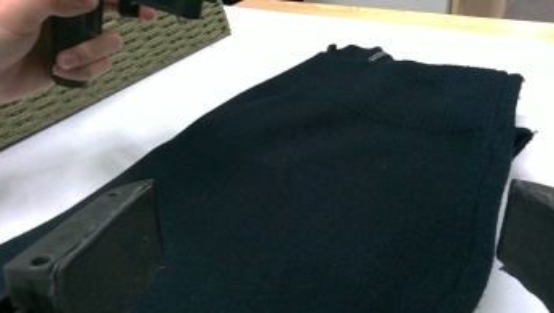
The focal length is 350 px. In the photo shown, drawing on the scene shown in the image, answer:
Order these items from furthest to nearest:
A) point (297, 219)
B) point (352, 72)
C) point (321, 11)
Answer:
point (321, 11), point (352, 72), point (297, 219)

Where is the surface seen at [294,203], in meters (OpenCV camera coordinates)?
(0.011, 0.029, 0.215)

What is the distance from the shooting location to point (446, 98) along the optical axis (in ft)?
0.77

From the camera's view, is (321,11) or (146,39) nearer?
(146,39)

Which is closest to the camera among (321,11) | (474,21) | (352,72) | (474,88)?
(474,88)

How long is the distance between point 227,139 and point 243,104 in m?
0.05

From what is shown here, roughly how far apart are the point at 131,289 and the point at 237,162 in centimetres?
18.3

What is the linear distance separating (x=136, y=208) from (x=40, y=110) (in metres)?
0.40

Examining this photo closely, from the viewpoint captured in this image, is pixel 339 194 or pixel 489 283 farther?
pixel 339 194

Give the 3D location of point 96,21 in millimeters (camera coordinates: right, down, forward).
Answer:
(-124, -93, 248)

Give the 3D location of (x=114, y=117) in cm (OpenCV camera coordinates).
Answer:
(-17.8, -4.3, 39.1)

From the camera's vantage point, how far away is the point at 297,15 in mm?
529

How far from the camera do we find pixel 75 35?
255 mm

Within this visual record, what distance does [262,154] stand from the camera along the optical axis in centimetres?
25.9

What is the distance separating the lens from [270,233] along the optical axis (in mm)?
201

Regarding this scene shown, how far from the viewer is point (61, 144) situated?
369 mm

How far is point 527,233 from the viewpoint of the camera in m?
0.07

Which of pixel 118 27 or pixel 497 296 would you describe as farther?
pixel 118 27

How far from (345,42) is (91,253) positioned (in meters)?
0.39

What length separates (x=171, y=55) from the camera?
18.86 inches

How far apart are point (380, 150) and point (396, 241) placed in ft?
0.24

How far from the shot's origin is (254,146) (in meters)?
0.27

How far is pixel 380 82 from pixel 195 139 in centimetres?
15.6
